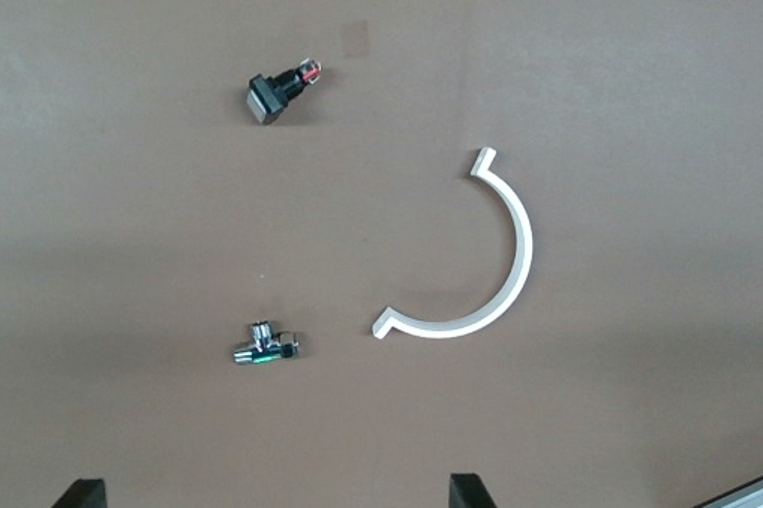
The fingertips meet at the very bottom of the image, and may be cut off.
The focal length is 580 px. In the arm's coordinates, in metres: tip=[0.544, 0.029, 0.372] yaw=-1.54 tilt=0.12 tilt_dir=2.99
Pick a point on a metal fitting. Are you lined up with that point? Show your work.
Metal fitting: pixel (269, 346)
Where the gripper would land: (315, 255)
Offset right in the image: about -0.044 m
Offset up in the image: about -0.083 m
Image right, in the arm's axes = (cos(yaw), sin(yaw)) = (cos(-1.54), sin(-1.54)) = (0.031, -1.000)
Image up, in the arm's axes = (-sin(yaw), cos(yaw)) = (1.000, 0.031)
Move = offset right * image right + offset up * image up = -0.044 * (0.031, -1.000) + (-0.083) * (1.000, 0.031) = (-0.084, 0.041) m
New position = tip + move = (0.544, 0.029) + (-0.084, 0.041) = (0.460, 0.070) m
Distance to move = sqrt((-0.084)^2 + 0.041^2) = 0.093 m
Lined up (within 0.02 m)? 0.093 >= 0.02, so no
